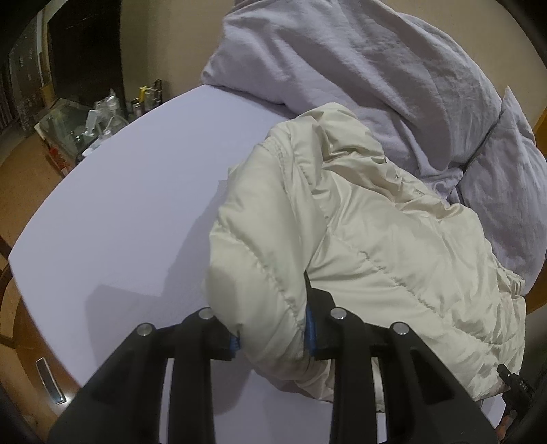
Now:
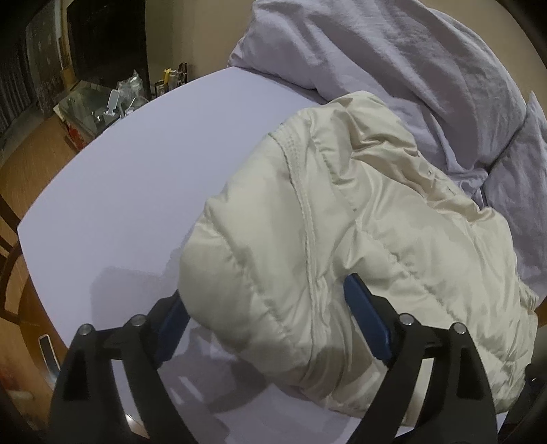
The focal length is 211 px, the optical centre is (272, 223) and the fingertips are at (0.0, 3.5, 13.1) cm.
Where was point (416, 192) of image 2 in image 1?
[384, 196]
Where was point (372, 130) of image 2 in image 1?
[340, 142]
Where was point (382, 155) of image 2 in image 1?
[349, 165]
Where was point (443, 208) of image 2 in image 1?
[410, 209]
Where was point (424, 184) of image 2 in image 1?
[392, 188]
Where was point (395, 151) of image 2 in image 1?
[362, 161]
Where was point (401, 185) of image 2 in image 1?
[369, 192]
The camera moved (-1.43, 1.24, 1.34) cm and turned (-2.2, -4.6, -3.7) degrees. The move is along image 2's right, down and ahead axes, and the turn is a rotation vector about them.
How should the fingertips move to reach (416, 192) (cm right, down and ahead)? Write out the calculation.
Match in image 1: (384, 196)
Lens distortion: too large to triangulate
Depth by eye ~ 15.0 cm
Right of the camera ~ 12.5 cm
Down from the camera ~ -2.7 cm
From the fingertips = (right, down, depth) - fingertips = (12.5, -2.7, 15.0) - (0.0, 3.5, 13.1) = (12.5, -6.2, 1.9) cm
If I closed now, would that point be between the fingertips? no
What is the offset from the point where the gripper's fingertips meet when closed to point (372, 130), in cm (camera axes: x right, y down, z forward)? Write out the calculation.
Match in image 1: (340, 142)
Lens distortion: too large to triangulate
Depth by eye ~ 15.0 cm
Right of the camera ~ 8.3 cm
Down from the camera ~ -7.8 cm
From the fingertips = (right, down, depth) - fingertips = (8.3, -7.8, 15.0) - (0.0, 3.5, 13.1) = (8.3, -11.3, 1.9) cm
If I closed now, would that point be between the fingertips? no
